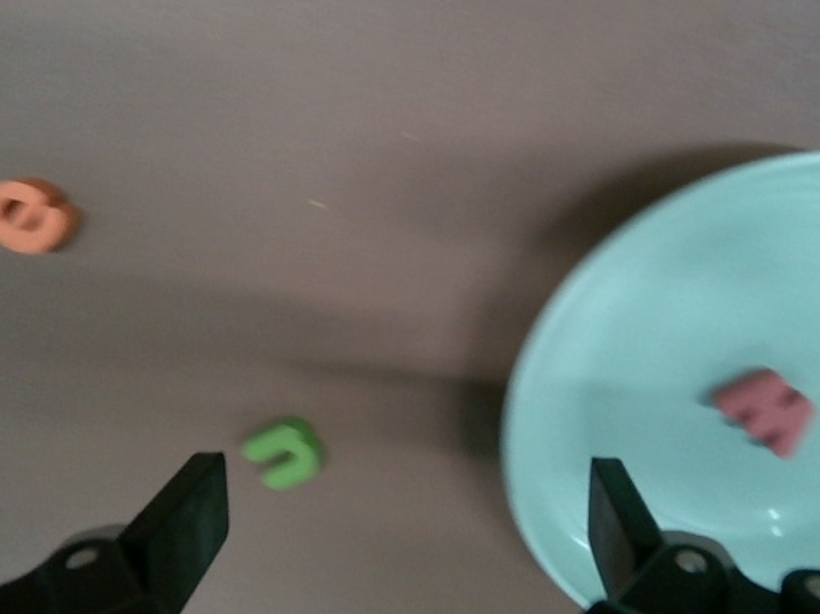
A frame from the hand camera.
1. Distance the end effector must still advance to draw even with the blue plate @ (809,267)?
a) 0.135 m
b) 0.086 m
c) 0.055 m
c) 0.055 m
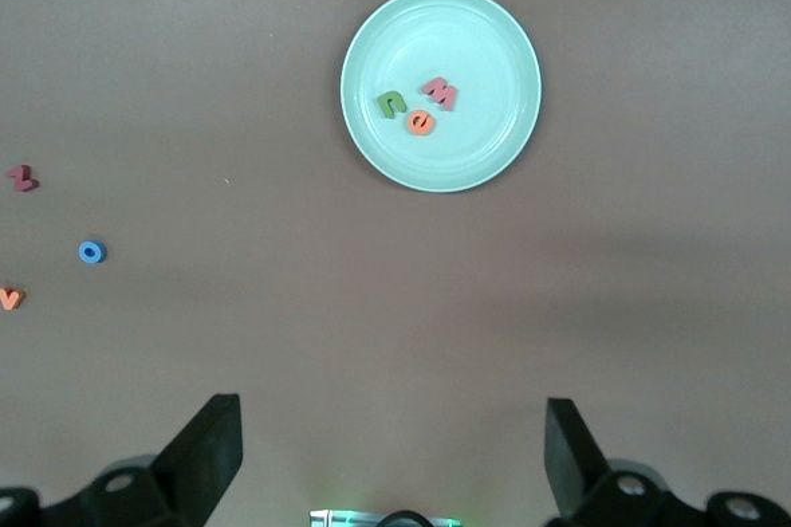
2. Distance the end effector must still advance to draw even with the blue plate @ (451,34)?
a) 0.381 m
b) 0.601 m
a) 0.381 m
